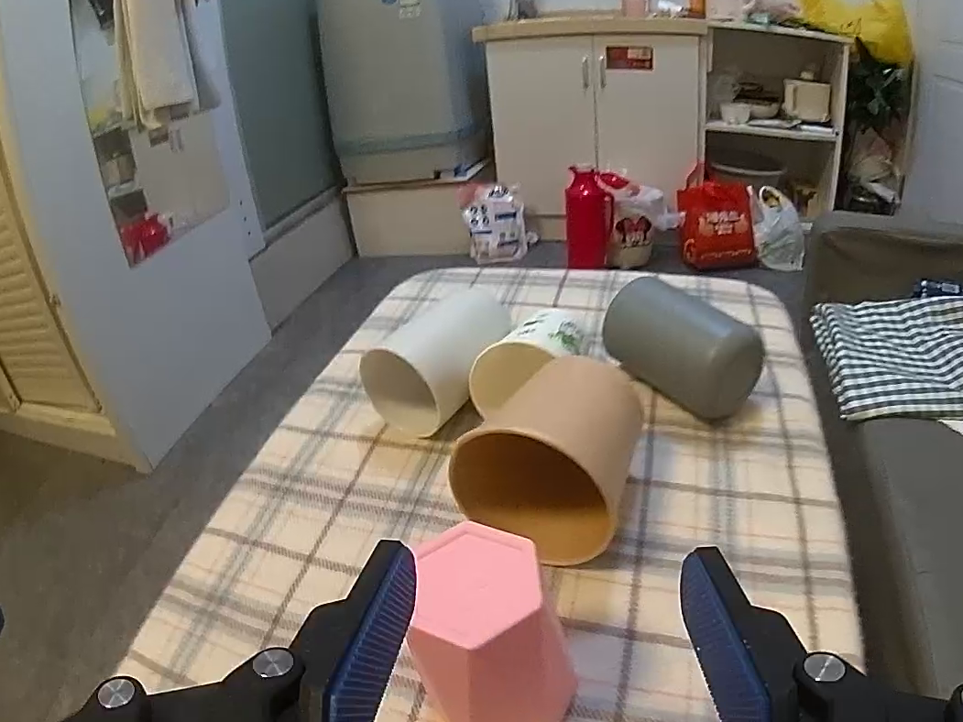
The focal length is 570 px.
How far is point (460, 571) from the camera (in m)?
0.18
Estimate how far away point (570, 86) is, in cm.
161.1
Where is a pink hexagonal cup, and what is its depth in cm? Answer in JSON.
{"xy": [486, 639], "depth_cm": 16.2}
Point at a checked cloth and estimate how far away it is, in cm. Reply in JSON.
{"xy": [934, 357], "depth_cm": 71.0}
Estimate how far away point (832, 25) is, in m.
1.42
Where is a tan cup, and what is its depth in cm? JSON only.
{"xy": [541, 473], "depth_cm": 34.0}
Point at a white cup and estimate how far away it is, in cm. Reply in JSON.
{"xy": [424, 357], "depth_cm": 34.8}
